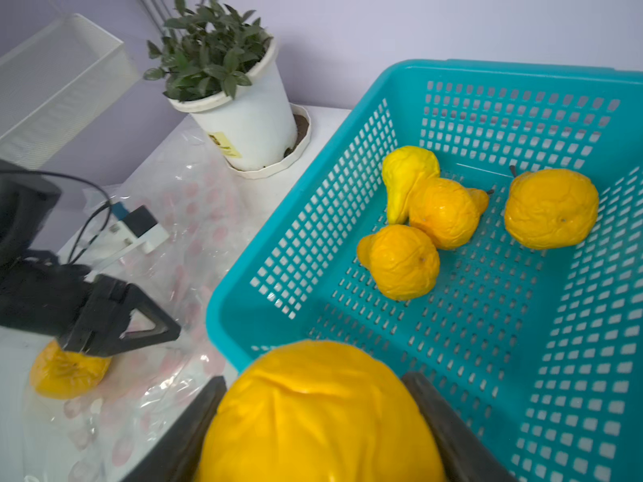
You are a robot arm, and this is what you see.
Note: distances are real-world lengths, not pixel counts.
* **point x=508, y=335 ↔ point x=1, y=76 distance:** 0.754 m
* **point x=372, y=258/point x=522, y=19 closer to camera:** Point x=372, y=258
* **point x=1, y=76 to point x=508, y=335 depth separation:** 0.151 m
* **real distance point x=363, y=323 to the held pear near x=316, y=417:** 0.232 m
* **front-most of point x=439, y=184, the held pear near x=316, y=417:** The held pear near x=316, y=417
